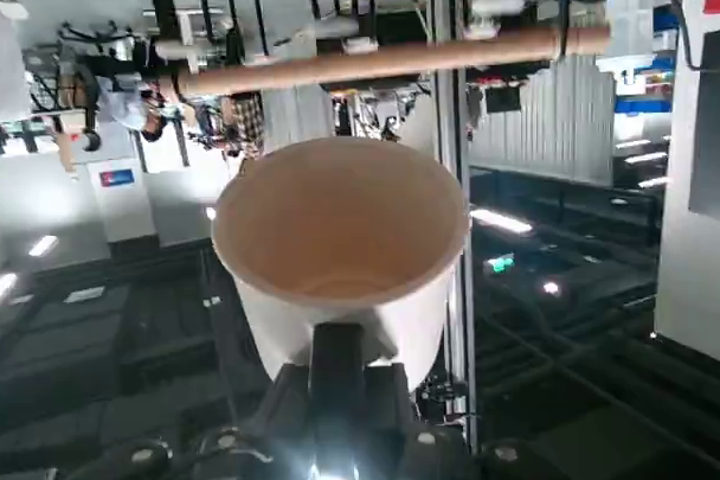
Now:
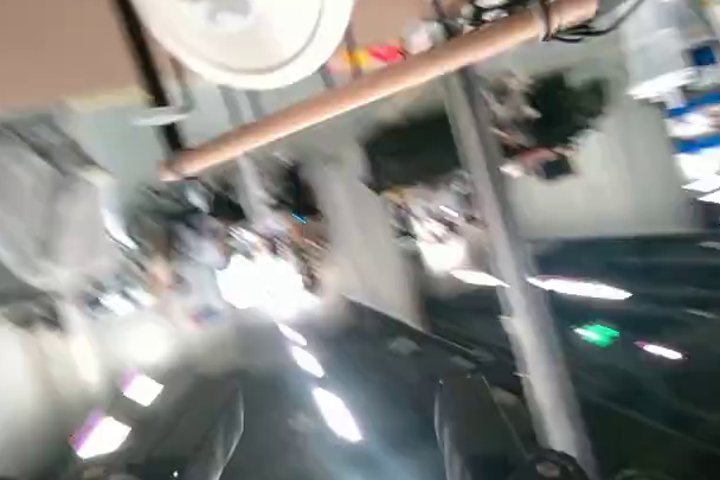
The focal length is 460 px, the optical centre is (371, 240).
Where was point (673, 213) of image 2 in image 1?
[594, 166]
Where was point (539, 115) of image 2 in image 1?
hidden
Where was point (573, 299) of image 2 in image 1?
[491, 229]
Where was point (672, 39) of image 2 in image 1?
[645, 21]
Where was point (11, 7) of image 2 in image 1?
out of view
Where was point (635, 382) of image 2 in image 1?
[523, 309]
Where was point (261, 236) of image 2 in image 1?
[194, 109]
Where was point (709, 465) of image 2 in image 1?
[561, 382]
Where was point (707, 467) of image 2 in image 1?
[559, 384]
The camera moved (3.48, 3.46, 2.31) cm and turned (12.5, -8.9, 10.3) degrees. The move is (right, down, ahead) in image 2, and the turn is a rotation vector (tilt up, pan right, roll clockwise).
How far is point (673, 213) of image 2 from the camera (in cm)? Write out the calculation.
In image 1: (594, 166)
Lens distortion: small
Corrected for the turn = (594, 166) rotated by (-12.5, 8.9, -10.3) degrees = (674, 217)
Shift in y = 217 - 213 = 4 px, too small to triangulate
Depth by eye ≈ 568.1 cm
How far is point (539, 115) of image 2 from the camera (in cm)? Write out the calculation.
In image 1: hidden, so can't triangulate
Depth by eye ≈ 554.6 cm
